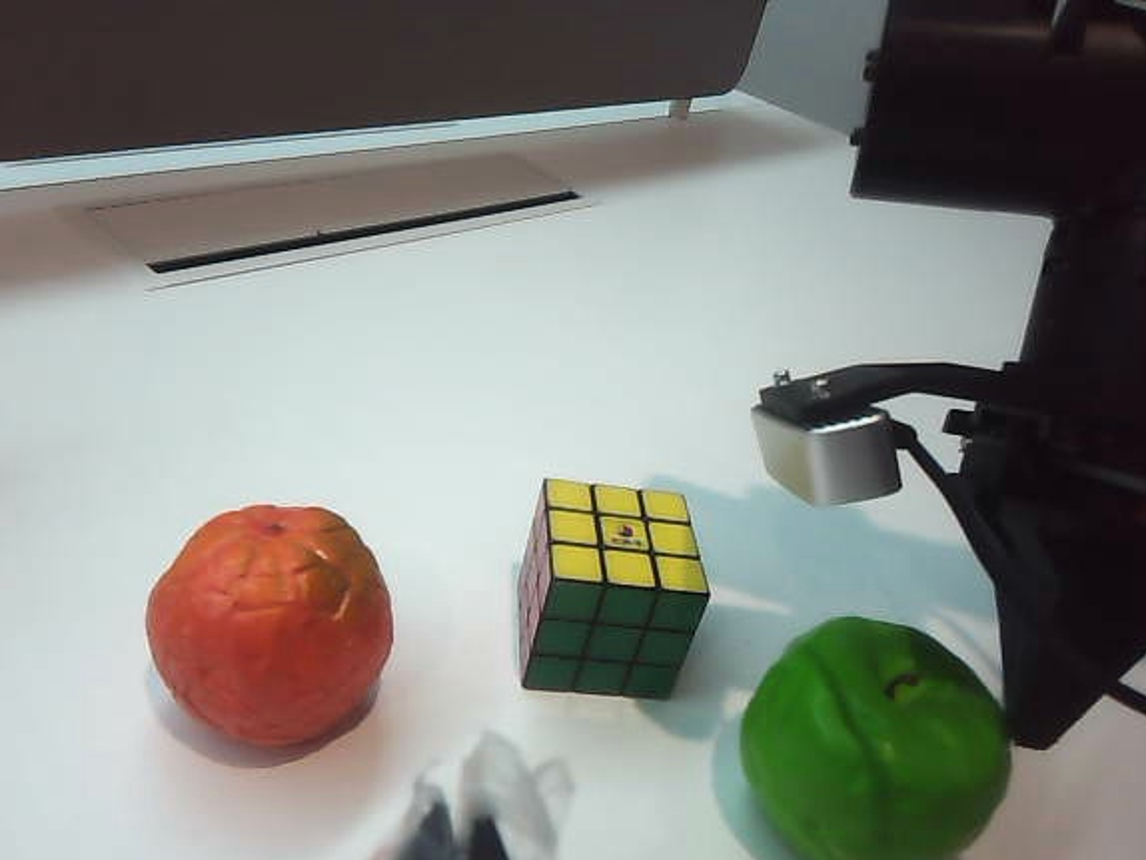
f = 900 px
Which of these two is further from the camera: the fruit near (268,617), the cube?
the cube
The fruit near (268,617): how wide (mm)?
approximately 71 millimetres
